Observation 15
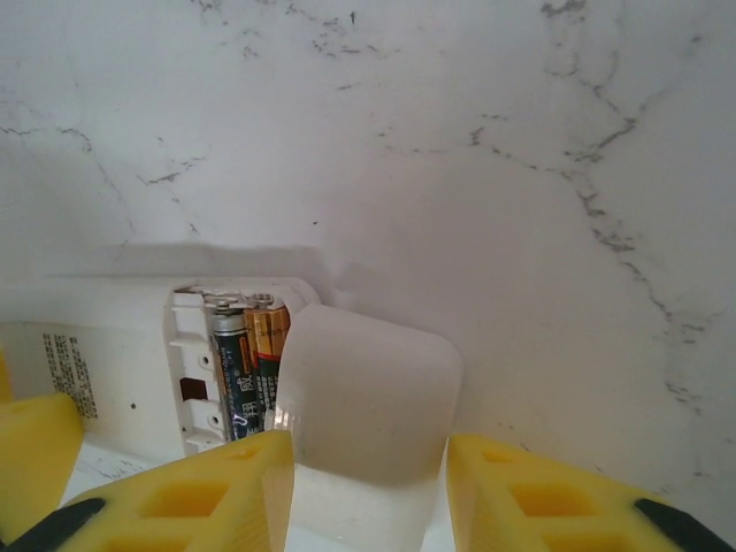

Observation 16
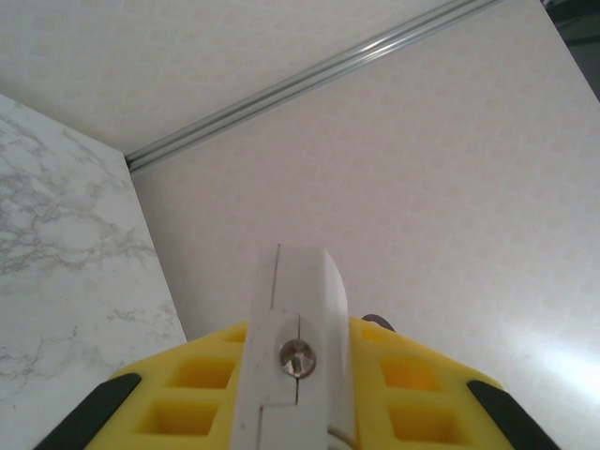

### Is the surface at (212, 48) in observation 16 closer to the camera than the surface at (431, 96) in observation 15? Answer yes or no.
No.

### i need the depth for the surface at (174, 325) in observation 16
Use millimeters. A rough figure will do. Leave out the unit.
697

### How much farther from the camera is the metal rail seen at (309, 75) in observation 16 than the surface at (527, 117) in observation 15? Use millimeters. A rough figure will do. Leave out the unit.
712

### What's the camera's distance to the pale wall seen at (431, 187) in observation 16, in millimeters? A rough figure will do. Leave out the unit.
752

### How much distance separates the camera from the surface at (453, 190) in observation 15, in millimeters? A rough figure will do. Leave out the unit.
90

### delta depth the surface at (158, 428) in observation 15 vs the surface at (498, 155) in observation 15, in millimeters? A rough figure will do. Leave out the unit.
34

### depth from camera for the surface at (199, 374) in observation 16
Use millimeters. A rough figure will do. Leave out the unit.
71

